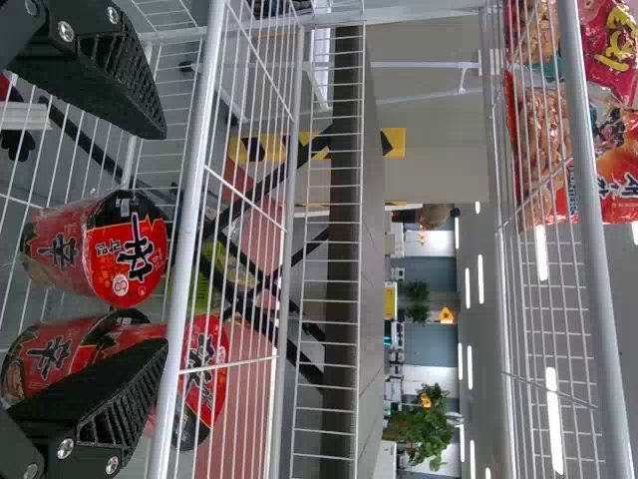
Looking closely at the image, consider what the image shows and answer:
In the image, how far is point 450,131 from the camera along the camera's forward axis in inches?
62.29

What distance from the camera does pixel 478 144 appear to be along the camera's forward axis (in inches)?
62.42

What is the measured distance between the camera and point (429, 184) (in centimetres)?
197.8

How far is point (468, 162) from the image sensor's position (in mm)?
1739

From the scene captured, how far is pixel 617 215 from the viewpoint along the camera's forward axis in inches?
18.46
